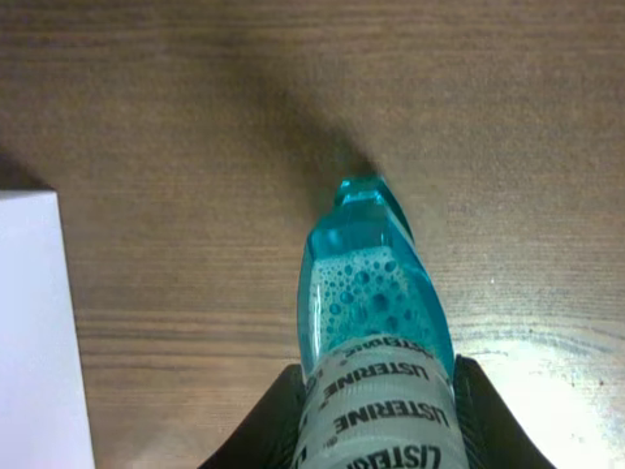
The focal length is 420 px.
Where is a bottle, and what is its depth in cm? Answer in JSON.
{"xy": [379, 422], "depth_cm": 6.4}
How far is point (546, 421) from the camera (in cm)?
26.0
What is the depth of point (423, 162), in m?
0.226
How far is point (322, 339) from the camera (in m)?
0.095
